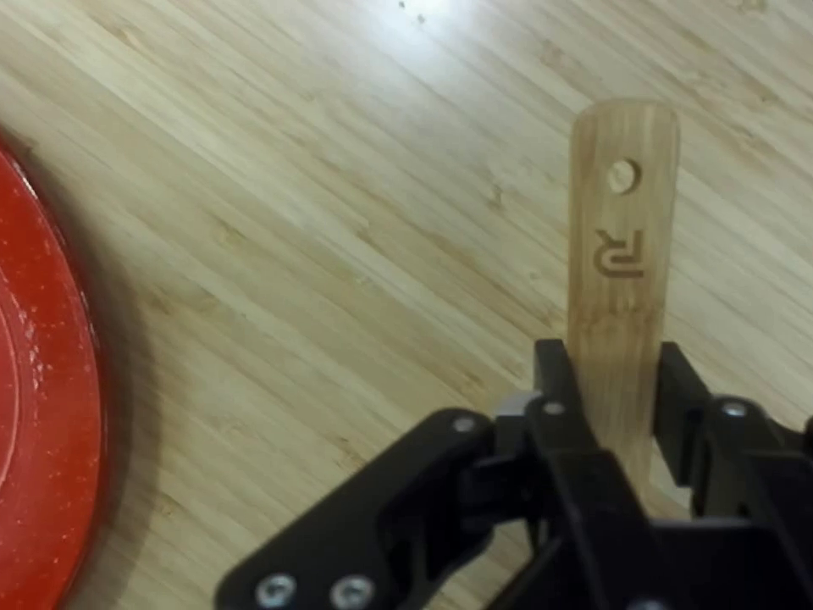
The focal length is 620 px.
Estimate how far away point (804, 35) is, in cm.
19.9
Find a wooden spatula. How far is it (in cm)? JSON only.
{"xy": [622, 179], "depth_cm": 14.4}
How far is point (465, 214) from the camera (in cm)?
21.1
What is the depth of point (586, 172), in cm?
14.3
